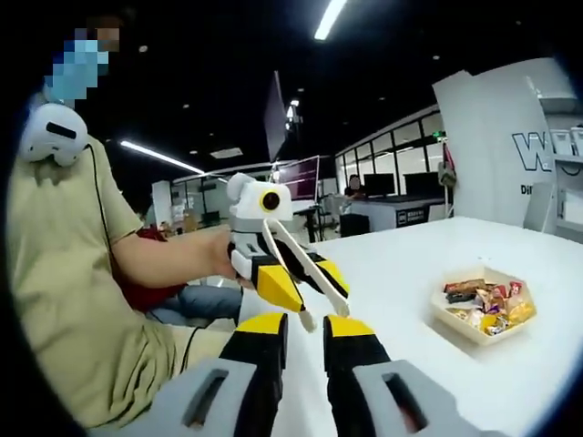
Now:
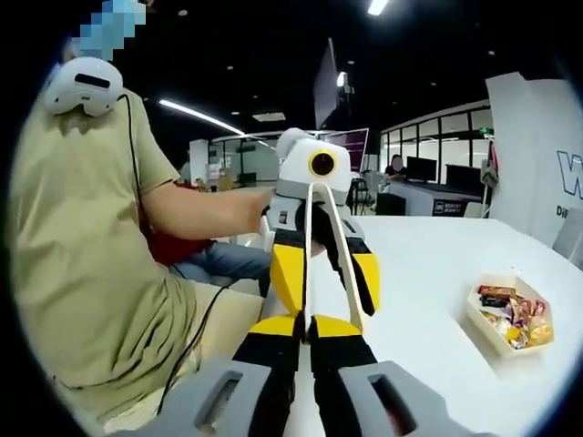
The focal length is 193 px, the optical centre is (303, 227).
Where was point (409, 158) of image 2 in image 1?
[366, 176]
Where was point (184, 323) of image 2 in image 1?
[167, 364]
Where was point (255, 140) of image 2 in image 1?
[215, 178]
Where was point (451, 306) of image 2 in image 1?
[418, 310]
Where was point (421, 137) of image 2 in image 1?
[376, 153]
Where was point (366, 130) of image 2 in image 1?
[317, 157]
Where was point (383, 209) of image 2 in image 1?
[347, 230]
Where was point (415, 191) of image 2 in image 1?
[376, 207]
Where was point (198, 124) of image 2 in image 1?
[158, 165]
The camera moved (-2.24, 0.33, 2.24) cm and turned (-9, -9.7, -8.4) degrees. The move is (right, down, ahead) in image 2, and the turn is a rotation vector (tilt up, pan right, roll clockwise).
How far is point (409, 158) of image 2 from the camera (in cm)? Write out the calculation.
Match in image 1: (366, 176)
Lens distortion: too large to triangulate
Depth ≈ 254.4 cm
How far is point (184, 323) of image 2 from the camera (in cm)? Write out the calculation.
Match in image 1: (167, 364)
Lens distortion: too large to triangulate
Depth ≈ 24.5 cm
